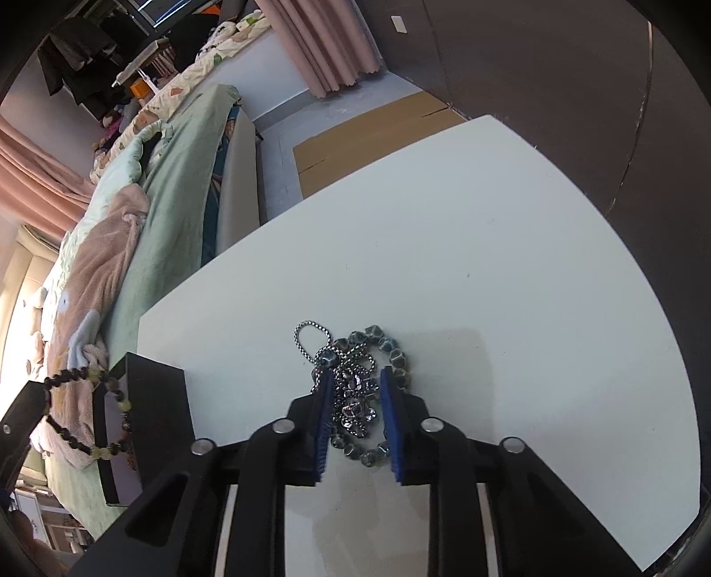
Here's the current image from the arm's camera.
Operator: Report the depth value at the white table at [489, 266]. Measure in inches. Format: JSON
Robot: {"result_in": 5.4}
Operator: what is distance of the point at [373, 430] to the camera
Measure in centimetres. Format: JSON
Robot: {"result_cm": 13.0}
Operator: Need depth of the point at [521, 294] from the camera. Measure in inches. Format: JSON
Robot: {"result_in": 4.9}
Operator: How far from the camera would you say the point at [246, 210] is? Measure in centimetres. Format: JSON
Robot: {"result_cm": 73.7}
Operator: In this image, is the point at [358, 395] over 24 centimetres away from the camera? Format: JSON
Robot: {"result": false}
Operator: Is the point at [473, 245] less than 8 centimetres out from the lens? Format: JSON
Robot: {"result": false}
